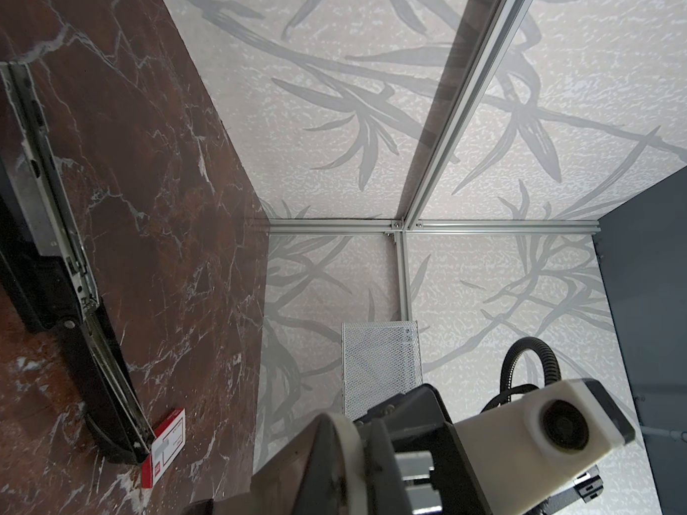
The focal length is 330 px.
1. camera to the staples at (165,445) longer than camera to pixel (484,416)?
Yep.
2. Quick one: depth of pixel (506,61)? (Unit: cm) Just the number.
47
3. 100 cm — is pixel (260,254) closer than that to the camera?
Yep.
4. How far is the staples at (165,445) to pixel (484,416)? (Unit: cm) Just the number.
32
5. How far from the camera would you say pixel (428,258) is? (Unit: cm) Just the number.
94
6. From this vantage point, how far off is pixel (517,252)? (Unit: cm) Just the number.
95
